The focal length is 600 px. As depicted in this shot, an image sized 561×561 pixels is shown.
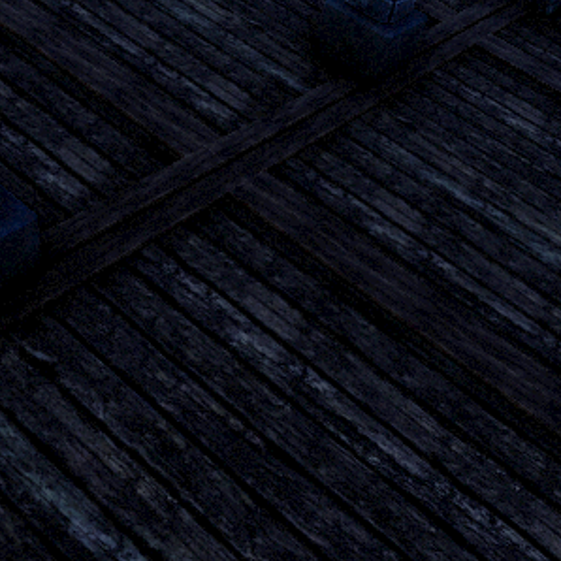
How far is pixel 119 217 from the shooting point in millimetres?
3092

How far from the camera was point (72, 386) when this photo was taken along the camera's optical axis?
242cm

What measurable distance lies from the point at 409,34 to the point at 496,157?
3.38 feet

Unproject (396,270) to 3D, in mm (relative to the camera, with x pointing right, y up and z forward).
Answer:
(607, 26, 3315)

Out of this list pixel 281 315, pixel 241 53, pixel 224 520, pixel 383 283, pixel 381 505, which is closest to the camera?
pixel 224 520

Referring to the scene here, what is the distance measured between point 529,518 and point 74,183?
2.72 m

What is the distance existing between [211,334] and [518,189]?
2438 millimetres

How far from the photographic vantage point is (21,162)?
10.7 feet

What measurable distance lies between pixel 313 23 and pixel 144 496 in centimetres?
405

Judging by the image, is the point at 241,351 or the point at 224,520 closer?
the point at 224,520

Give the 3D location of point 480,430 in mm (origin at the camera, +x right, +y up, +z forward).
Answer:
(915, -703, 2750)

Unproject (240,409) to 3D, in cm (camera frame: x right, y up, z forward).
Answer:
(-18, -57, 253)

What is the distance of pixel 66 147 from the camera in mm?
3417

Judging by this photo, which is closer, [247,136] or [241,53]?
[247,136]

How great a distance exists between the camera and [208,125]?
12.6 feet

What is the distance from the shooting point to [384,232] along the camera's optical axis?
356 centimetres

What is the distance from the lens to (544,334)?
3.29 metres

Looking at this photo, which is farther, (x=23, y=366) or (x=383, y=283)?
(x=383, y=283)

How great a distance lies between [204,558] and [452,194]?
2.77 m

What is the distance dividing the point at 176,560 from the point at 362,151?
9.34 ft

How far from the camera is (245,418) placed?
2518 mm

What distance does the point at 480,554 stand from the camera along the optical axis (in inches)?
91.6

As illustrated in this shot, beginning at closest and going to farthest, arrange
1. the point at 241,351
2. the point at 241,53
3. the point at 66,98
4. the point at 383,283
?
1. the point at 241,351
2. the point at 383,283
3. the point at 66,98
4. the point at 241,53
